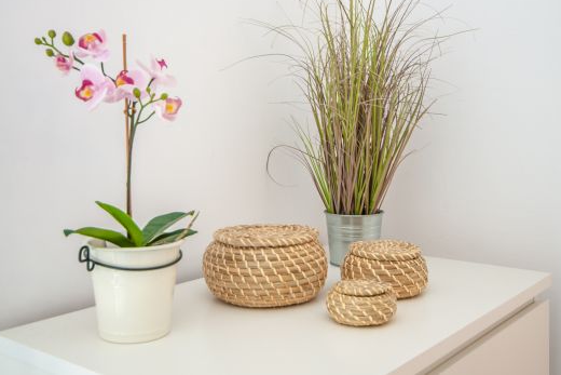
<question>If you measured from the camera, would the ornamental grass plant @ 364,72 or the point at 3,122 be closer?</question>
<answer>the point at 3,122</answer>
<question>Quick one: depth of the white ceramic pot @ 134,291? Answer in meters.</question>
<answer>1.174 meters</answer>
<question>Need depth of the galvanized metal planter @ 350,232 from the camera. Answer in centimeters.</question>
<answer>156.2 centimeters</answer>
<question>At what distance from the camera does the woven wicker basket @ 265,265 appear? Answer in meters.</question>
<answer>1.294 meters</answer>
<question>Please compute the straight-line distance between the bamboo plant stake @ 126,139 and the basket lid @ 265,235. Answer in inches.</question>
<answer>10.0 inches</answer>
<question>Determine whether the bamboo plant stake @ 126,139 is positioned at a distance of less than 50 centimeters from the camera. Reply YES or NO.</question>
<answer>NO</answer>
